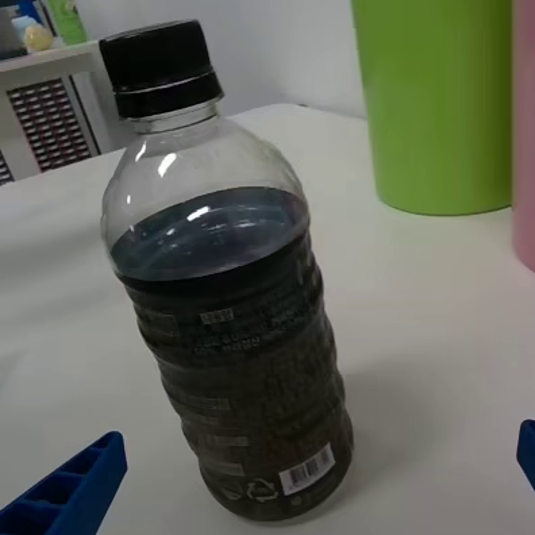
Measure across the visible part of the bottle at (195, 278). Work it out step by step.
Physical size: about 6.0 cm
Edges: (131, 298), (309, 244)
Size in pixels = sqrt((309 - 131)^2 + (298 - 244)^2) = 186 px
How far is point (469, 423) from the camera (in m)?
0.25
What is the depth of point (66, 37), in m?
1.36
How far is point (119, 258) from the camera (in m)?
0.16
